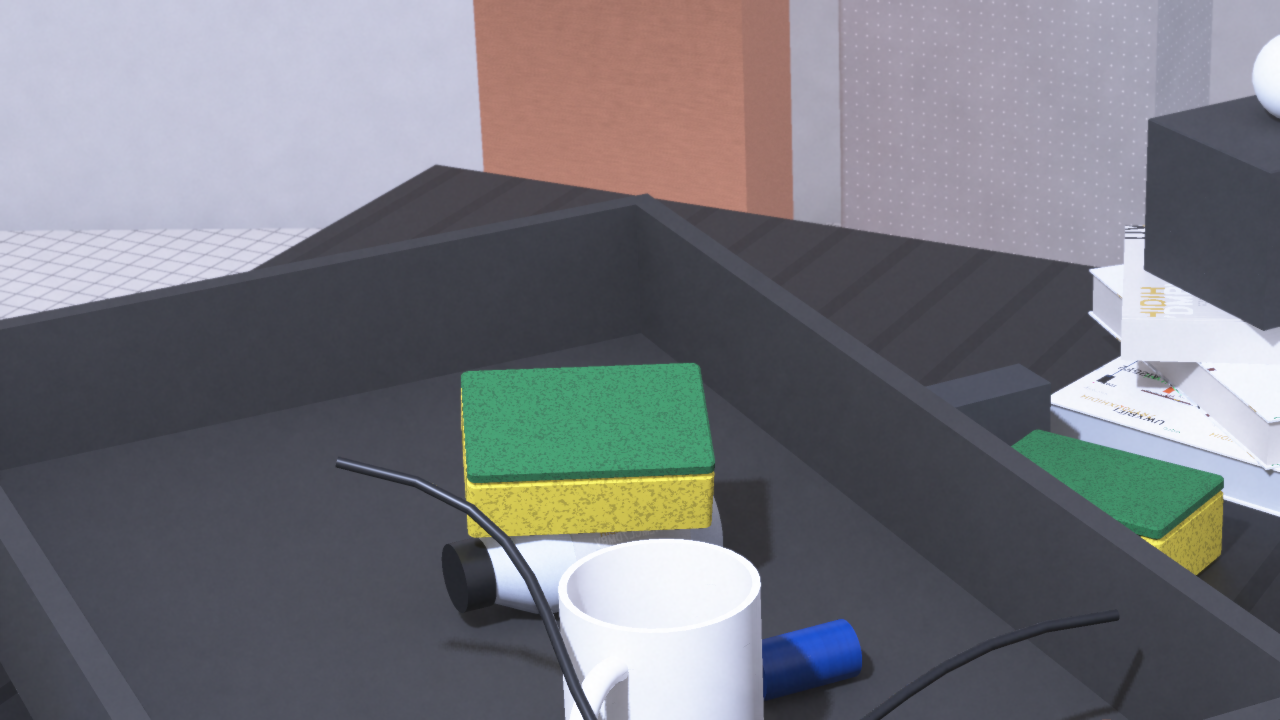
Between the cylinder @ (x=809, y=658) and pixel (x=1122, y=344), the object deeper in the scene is pixel (x=1122, y=344).
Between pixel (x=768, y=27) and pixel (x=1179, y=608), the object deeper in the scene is pixel (x=768, y=27).
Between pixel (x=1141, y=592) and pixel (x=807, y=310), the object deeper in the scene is pixel (x=807, y=310).
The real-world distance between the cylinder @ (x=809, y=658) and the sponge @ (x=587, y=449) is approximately 13 centimetres.
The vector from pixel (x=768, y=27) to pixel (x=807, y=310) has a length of 113 centimetres.
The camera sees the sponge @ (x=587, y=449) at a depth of 125 centimetres.
